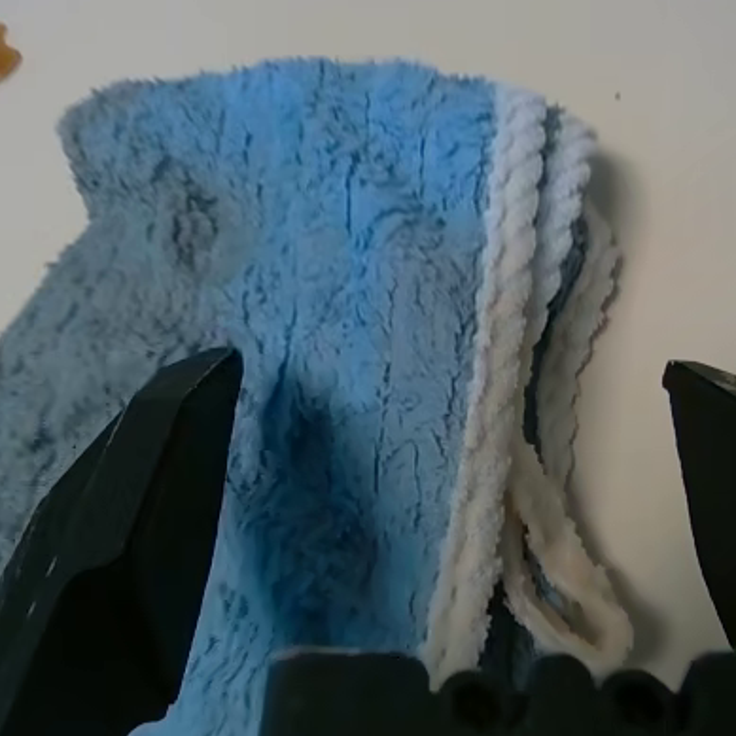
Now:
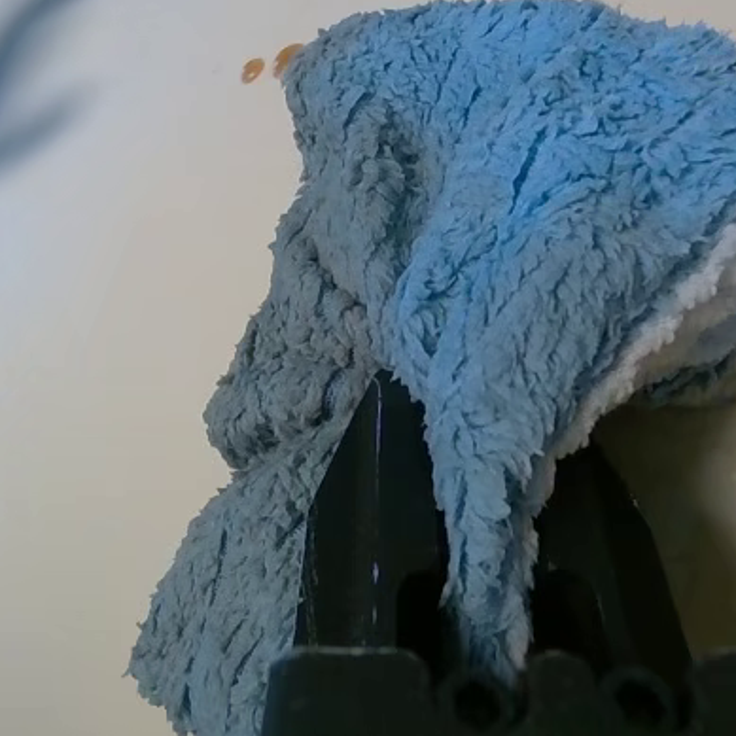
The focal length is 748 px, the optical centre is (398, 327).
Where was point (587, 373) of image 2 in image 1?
on the gripper
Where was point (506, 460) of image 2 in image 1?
moved
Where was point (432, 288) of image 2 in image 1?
moved
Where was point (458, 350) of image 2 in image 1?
moved
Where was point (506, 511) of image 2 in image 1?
moved
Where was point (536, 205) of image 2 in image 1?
moved
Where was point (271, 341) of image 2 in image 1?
moved
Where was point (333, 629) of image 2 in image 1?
on the gripper
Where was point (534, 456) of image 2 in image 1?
moved
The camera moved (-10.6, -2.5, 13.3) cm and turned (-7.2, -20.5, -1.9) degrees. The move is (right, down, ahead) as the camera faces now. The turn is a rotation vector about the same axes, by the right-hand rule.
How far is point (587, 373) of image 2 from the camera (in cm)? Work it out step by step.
Match in image 1: it moves with the camera, so can't triangulate
Estimated depth ~ 8.6 cm
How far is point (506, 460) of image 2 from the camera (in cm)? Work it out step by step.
Match in image 1: it moved, so can't triangulate
Estimated depth ~ 8.0 cm
